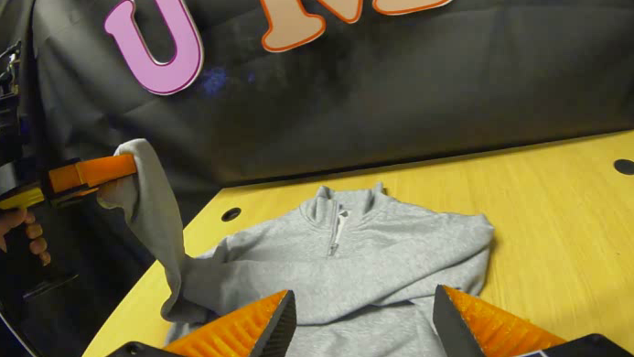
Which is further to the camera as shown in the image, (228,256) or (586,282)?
(228,256)

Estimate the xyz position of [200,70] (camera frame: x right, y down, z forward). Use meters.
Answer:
(-0.272, -0.270, 0.593)

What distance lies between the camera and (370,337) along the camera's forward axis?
0.944 feet

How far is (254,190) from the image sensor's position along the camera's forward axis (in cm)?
77.1

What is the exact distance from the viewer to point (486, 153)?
1.739 feet

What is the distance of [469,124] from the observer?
1.697ft

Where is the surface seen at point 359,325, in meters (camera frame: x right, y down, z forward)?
(0.045, 0.198, 0.307)

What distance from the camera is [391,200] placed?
48.8 centimetres

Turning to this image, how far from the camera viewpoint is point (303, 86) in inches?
22.90

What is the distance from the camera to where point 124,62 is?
54.7cm

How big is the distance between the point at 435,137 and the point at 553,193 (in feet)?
0.89

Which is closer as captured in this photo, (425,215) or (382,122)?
(425,215)

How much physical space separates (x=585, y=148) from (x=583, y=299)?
15.10 inches

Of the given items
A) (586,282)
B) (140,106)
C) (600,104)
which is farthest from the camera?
(140,106)

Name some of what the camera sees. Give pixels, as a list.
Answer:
- wooden table (615, 265)

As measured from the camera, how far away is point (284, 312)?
0.13 metres

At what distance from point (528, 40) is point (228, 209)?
2.621 feet

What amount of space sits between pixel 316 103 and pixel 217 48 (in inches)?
10.41
